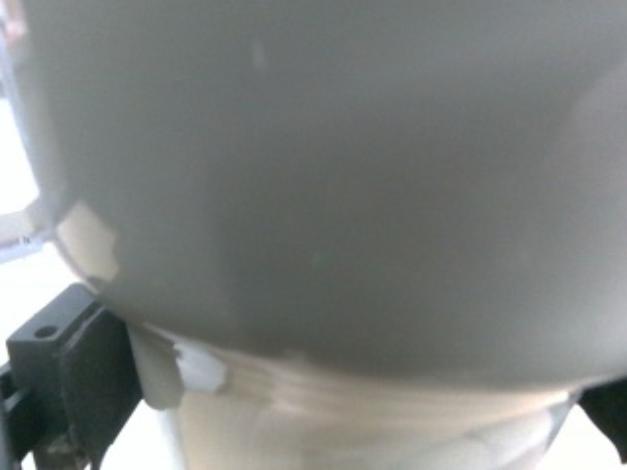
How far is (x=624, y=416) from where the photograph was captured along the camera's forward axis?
71 mm

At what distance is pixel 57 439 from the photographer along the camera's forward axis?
0.218ft

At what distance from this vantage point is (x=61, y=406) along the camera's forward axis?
6.5 cm

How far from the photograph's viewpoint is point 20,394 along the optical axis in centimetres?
6.3

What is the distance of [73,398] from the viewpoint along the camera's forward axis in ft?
0.214

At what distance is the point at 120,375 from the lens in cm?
7.7

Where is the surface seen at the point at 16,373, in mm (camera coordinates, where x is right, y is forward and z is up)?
(-46, 64, -22)

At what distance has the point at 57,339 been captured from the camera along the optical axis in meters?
0.063

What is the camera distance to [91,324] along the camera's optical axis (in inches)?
2.71

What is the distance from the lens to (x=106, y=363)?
0.073m
